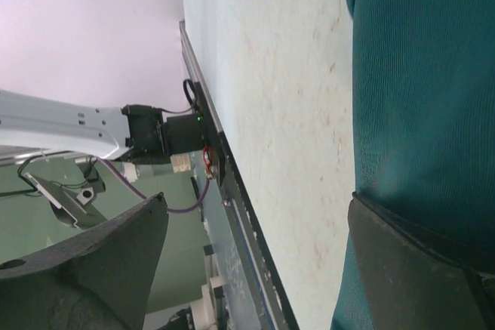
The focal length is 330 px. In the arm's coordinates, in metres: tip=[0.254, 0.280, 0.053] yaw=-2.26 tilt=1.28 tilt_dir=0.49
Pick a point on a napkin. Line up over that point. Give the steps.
Napkin: at (458, 94)
Going straight down, the gripper lands at: (344, 182)
Gap right in the picture ≈ 0.050 m
Gap up in the picture ≈ 0.061 m
Picture right, in the arm's axes = (cos(yaw), sin(yaw)) = (cos(-2.26), sin(-2.26)) = (-0.636, -0.772)
Picture up, in the arm's axes = (-sin(yaw), cos(yaw)) = (0.772, -0.636)
Move = gap right * picture right + gap up * picture up = 0.050 * (-0.636, -0.772) + 0.061 * (0.772, -0.636) = (0.015, -0.077) m
Target = tip + move = (0.254, 0.280) + (0.015, -0.077) = (0.269, 0.203) m
Length of the move = sqrt(0.015^2 + (-0.077)^2) = 0.078 m
Lined up to begin with (within 0.02 m)? 0.078 >= 0.02, so no
